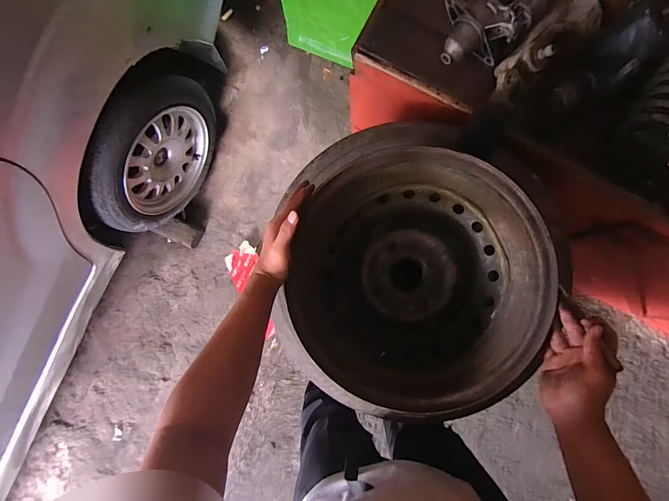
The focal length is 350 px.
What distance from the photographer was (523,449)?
1.205m

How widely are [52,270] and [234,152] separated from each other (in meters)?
0.774

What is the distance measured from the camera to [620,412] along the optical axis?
1203mm

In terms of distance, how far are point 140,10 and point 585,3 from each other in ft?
3.209

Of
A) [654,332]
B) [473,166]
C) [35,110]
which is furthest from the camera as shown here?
[654,332]

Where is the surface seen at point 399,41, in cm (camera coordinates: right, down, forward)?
(12.7, -40.8, 68.8)

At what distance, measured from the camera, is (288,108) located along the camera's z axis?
1.457m

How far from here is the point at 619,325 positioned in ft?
3.971

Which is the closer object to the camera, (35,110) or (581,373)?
(581,373)

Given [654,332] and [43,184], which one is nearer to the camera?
[43,184]

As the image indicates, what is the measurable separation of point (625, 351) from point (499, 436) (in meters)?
0.524

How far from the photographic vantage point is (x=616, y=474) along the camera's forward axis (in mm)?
383

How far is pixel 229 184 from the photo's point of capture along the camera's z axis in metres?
1.473

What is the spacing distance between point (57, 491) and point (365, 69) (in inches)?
76.59

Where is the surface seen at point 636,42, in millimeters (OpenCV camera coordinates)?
(478, -329, 561)

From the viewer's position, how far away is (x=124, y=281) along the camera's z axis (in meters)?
1.489

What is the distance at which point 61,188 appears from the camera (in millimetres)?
899

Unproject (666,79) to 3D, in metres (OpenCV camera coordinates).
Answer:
(0.546, -0.282, 0.583)

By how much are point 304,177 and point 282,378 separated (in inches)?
34.30

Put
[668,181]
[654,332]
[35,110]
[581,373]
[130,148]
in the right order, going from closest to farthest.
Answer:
[581,373], [668,181], [35,110], [130,148], [654,332]

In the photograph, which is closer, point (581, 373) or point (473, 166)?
point (581, 373)

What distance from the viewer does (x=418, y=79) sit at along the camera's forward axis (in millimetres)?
684

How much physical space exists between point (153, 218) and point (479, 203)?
1.153 m
